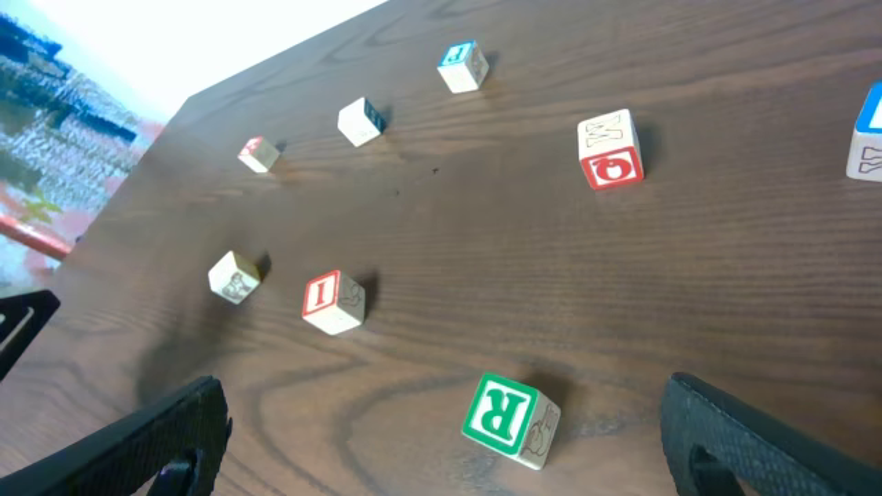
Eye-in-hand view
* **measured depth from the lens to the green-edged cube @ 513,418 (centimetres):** 19.2
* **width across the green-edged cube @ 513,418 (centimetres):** 4.0
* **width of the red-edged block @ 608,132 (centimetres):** 3.0
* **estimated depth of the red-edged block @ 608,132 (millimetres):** 251
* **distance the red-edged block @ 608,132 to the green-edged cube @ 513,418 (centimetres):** 16.3
